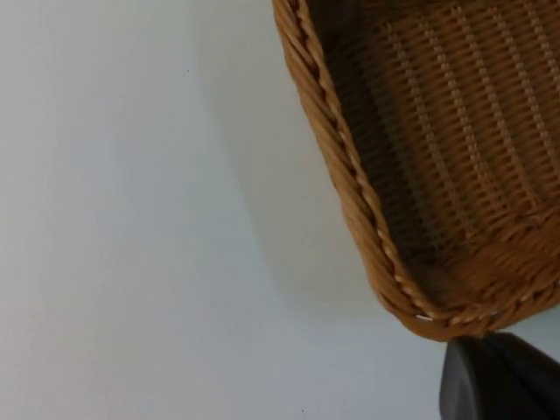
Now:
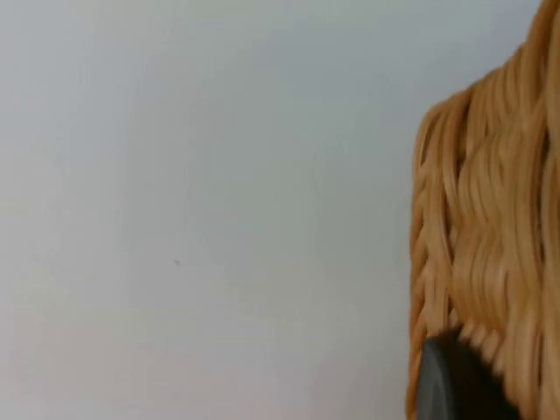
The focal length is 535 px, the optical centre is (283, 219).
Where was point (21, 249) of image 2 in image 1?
[83, 53]
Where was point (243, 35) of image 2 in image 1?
out of view
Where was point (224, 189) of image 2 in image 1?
[206, 18]
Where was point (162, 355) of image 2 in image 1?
[174, 121]
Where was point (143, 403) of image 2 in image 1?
[163, 149]
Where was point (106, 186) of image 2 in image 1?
[131, 16]
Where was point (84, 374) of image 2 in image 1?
[126, 130]
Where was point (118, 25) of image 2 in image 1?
out of view
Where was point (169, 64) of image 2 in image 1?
out of view
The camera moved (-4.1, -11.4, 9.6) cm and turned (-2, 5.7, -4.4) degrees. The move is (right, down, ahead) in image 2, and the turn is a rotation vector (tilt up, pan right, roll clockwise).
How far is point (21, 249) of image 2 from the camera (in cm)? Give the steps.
Same point in image 1: (83, 53)
Lens distortion: small
Corrected for the turn = (83, 53) rotated by (2, -5.7, 4.4) degrees = (32, 7)
Parallax in y = 7 - 249 = -242 px
Pixels from centre = 7 - 219 = -212 px
Depth = (focal length × move down - pixels from centre × move ahead) / parallax = (535 × (-11.4) - (-212) × 9.6) / (-242) = (-6099 - (-2035.2)) / (-242) = -4063.8 / (-242) = 16.8 cm
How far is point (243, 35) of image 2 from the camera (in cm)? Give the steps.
Same point in image 1: out of view, so can't triangulate
Depth ≈ 19.7 cm
